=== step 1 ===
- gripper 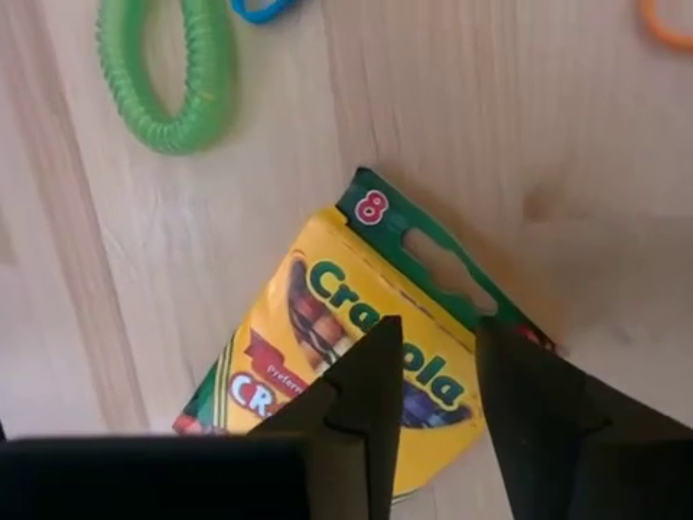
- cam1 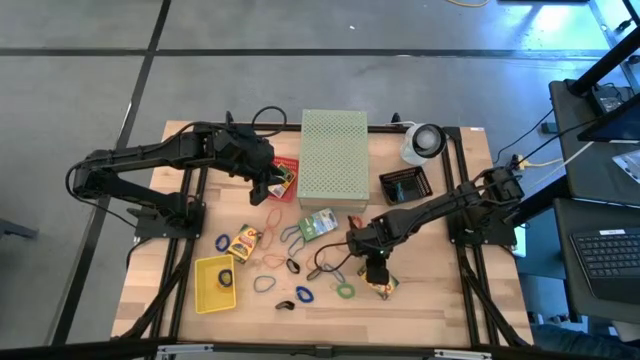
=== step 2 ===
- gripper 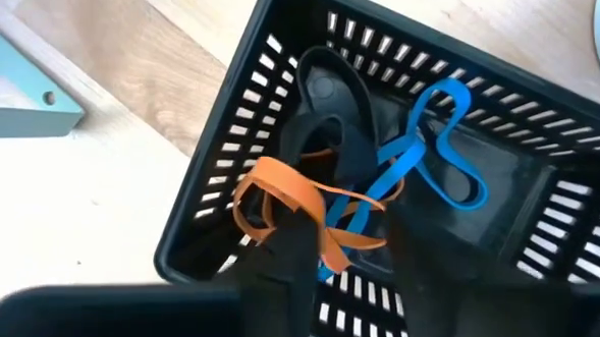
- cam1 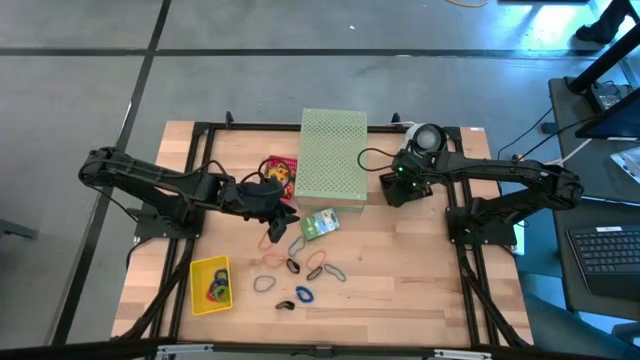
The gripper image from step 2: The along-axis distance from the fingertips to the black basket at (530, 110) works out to two centimetres.
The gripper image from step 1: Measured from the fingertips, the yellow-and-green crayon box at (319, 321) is four centimetres away.
